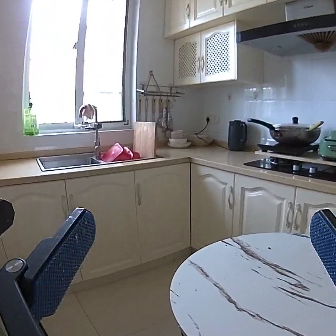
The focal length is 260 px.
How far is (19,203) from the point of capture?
123.9cm

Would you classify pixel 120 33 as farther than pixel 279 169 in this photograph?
Yes

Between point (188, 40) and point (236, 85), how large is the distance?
61.1 cm

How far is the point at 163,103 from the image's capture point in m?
2.361

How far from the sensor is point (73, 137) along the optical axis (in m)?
1.929

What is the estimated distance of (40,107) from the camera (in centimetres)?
186.9

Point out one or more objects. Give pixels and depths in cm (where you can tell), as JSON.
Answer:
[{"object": "window", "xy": [78, 55]}, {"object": "tiled floor", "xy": [120, 302], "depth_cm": 148.1}, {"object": "stove", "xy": [312, 169], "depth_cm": 122.7}, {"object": "round marble desk", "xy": [270, 298], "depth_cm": 52.4}, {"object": "pan", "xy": [291, 132], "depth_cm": 133.9}, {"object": "sink", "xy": [70, 161]}]

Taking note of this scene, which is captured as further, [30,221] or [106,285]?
[106,285]

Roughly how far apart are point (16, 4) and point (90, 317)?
226.7cm

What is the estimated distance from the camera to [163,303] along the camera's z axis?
1479mm

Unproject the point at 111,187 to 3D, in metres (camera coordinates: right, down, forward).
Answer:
(-0.346, 0.121, 1.556)

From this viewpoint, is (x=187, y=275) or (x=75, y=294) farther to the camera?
(x=75, y=294)

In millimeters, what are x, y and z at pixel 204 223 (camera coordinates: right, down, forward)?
(262, 411, 1856)

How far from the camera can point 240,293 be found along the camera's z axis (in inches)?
21.82

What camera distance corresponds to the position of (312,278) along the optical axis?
56.2cm

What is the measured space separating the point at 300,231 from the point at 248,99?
50.55 inches

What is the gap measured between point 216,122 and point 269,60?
79.9 centimetres

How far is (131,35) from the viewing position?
84.13 inches
